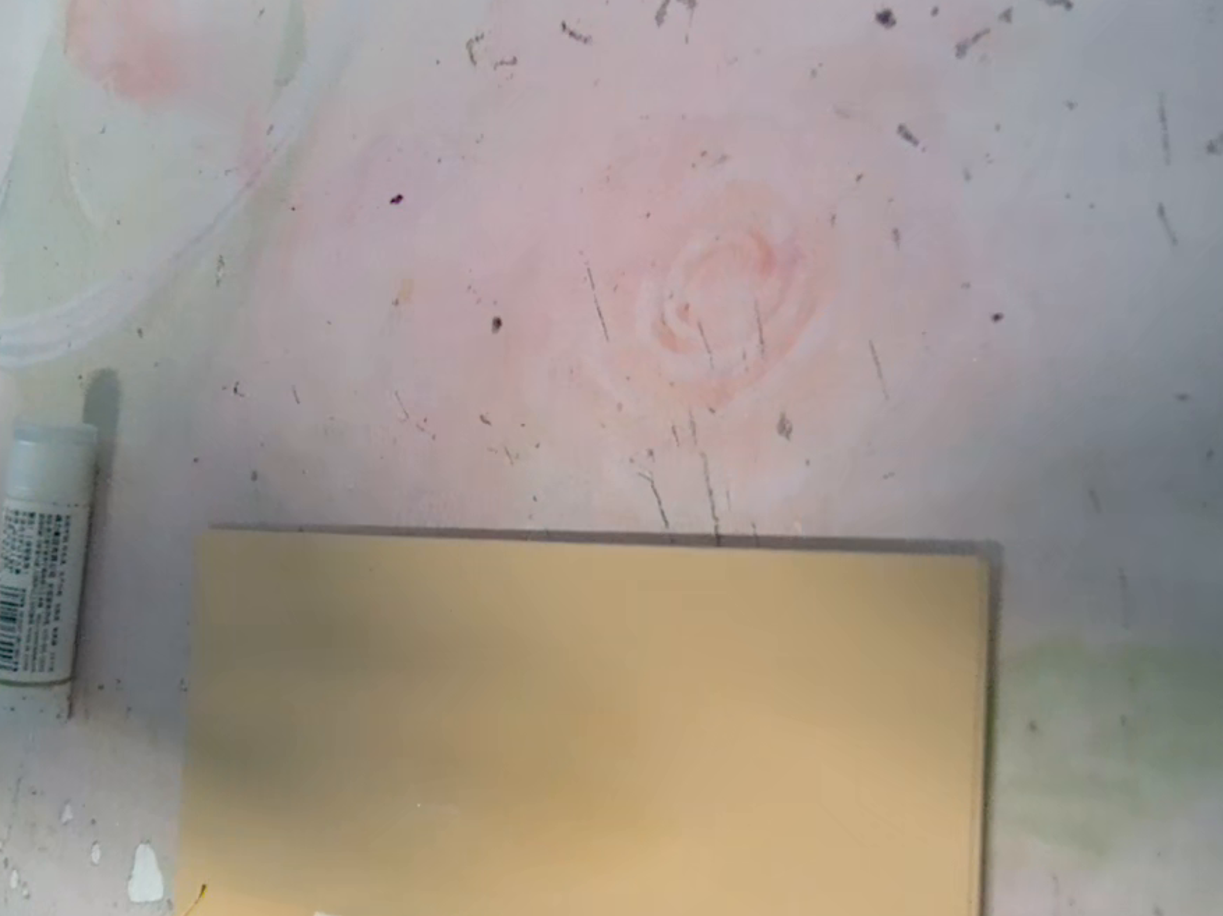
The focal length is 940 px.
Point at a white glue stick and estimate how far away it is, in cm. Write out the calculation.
Pixel: (50, 453)
Edge pixels: (23, 716), (56, 425)
Size in pixels = sqrt((56 - 23)^2 + (716 - 425)^2) = 293 px
Physical size ≈ 9.0 cm
Distance = focal length * physical size / size in pixels = 940 * 9.0 / 293 = 28.9 cm
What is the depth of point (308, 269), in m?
0.257
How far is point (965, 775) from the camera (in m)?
0.144
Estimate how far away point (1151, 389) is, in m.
0.133
